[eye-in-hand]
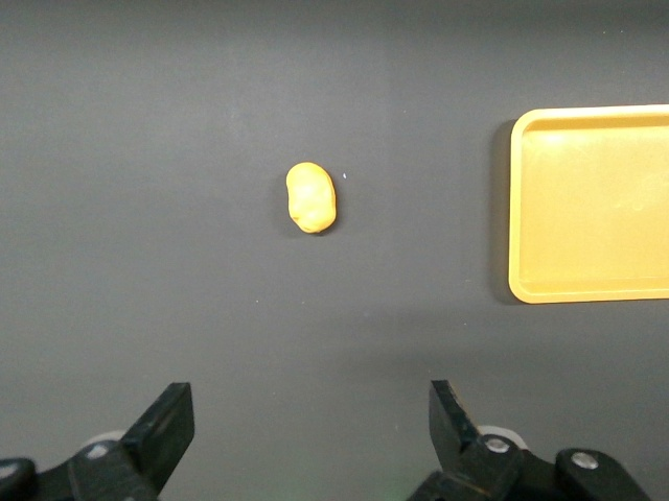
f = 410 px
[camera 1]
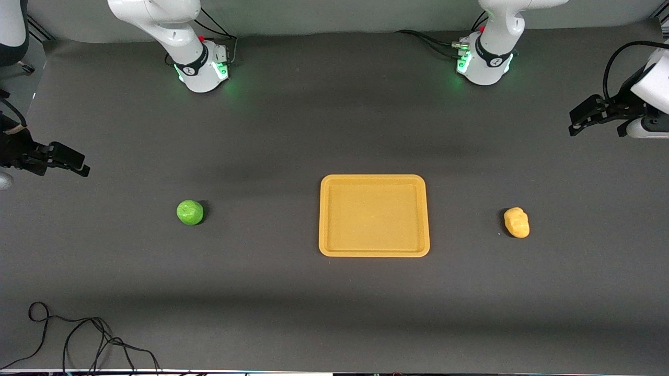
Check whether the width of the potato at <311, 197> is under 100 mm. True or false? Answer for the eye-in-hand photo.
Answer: True
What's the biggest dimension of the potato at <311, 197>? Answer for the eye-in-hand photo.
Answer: 94 mm
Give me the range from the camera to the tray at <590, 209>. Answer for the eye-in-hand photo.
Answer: 572 mm
